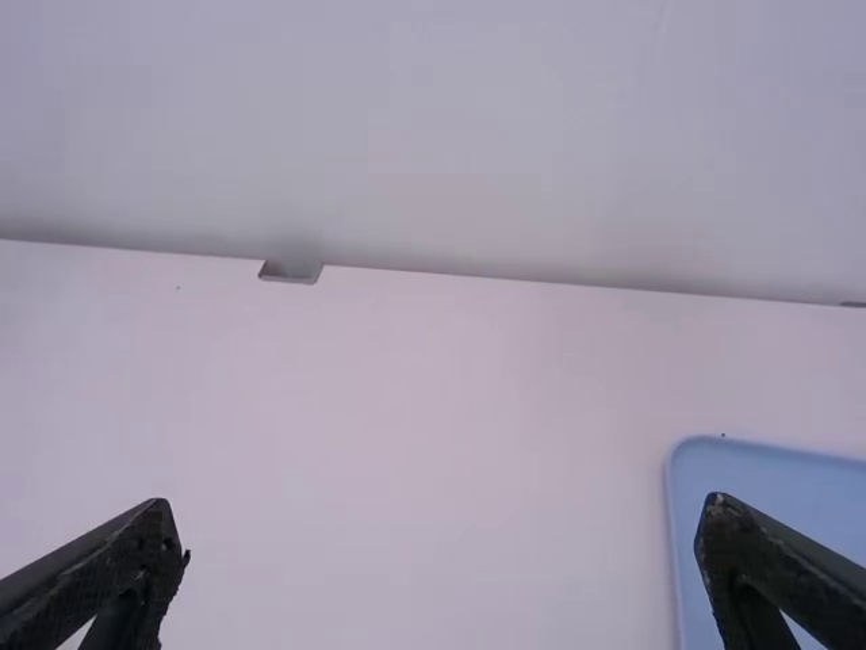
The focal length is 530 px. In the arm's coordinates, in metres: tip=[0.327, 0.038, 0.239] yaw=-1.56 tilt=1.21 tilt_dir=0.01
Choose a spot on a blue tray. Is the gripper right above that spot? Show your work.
Blue tray: pixel (813, 493)
Going straight down, the gripper lands: below the image
Offset right in the image: about 0.267 m
Offset up in the image: about 0.136 m
Image right, in the arm's axes = (cos(yaw), sin(yaw)) = (cos(-1.56), sin(-1.56)) = (0.011, -1.000)
Image up, in the arm's axes = (-sin(yaw), cos(yaw)) = (1.000, 0.011)
Move = offset right * image right + offset up * image up = 0.267 * (0.011, -1.000) + 0.136 * (1.000, 0.011) = (0.139, -0.266) m
Goal = tip + move = (0.327, 0.038) + (0.139, -0.266) = (0.466, -0.228) m
Length of the move = sqrt(0.139^2 + (-0.266)^2) = 0.300 m
Lined up (within 0.02 m)? 0.300 >= 0.02, so no
